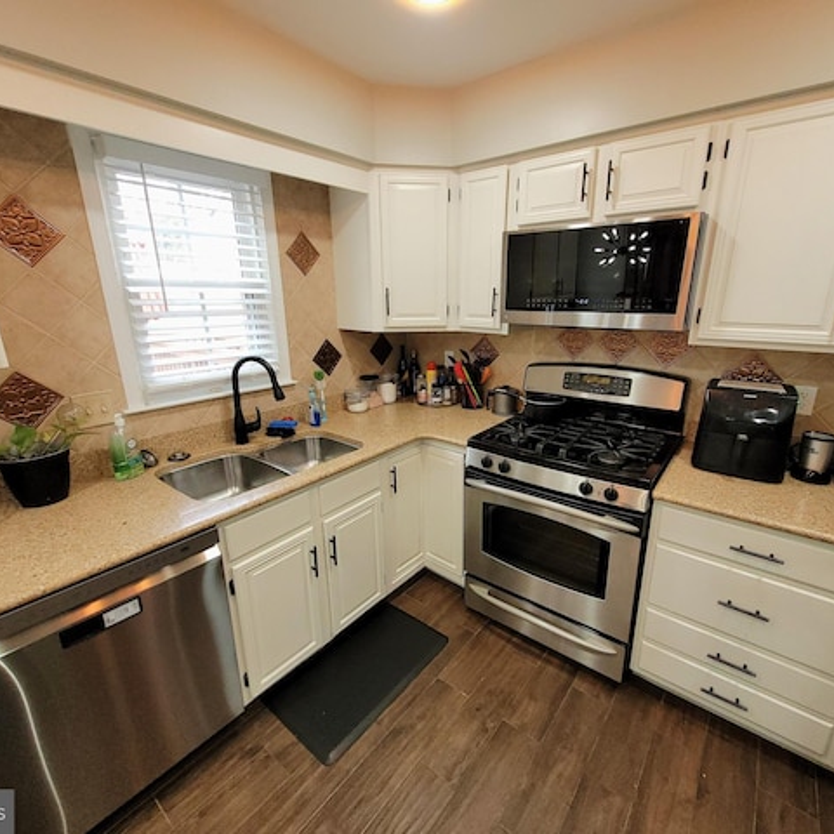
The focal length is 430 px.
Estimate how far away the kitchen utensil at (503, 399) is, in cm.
245.5
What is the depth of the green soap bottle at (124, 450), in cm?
162.8
